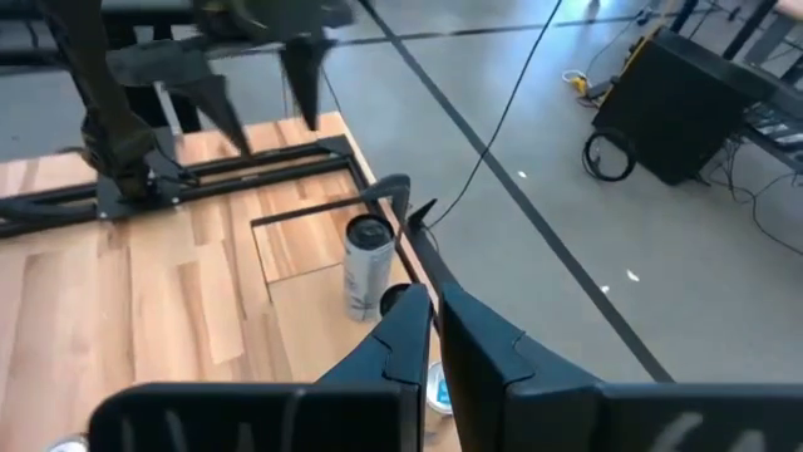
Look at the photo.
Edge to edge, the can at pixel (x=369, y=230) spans 5 centimetres.
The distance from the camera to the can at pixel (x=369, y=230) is 46 centimetres.
